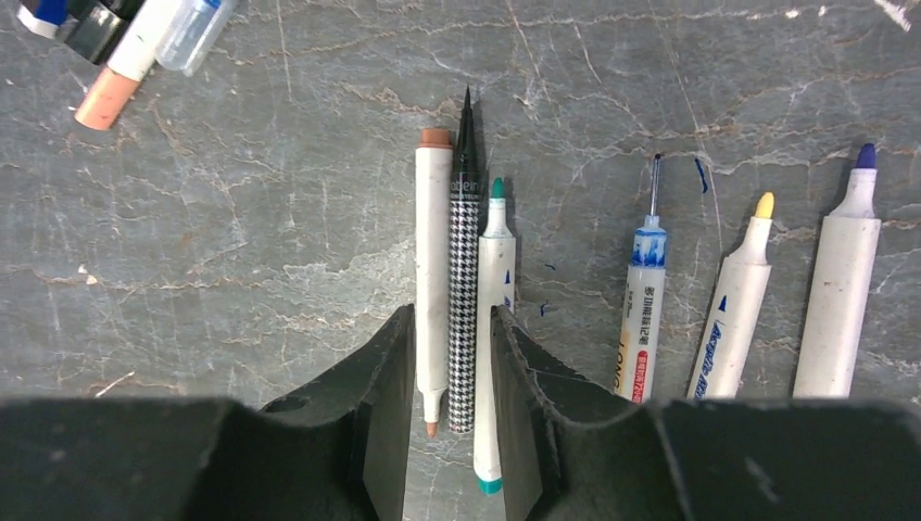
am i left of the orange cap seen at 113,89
No
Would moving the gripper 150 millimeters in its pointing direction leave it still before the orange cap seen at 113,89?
No
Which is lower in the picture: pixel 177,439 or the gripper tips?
Pixel 177,439
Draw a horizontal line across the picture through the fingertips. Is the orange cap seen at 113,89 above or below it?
Above
